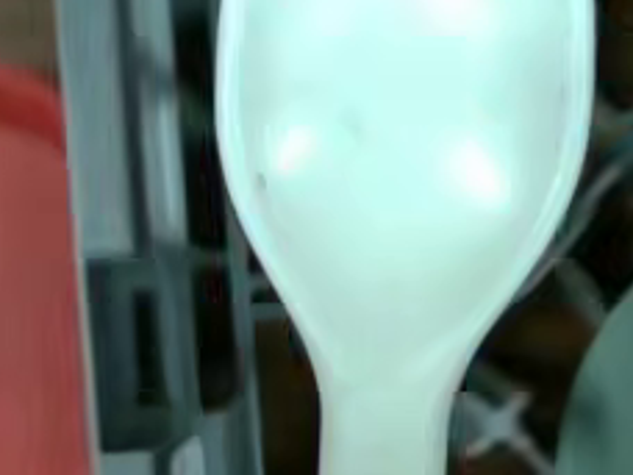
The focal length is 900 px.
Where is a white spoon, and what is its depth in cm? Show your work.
Pixel: (406, 29)
Edges: (229, 183), (576, 183)
Size in the image = 576 − 229 = 347 px
Actual size ≈ 3.4 cm
Distance = focal length × actual size ÷ size in the image = 900 × 3.4 ÷ 347 = 8.8 cm
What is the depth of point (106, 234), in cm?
14.1
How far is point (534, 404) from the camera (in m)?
0.23
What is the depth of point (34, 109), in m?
0.23
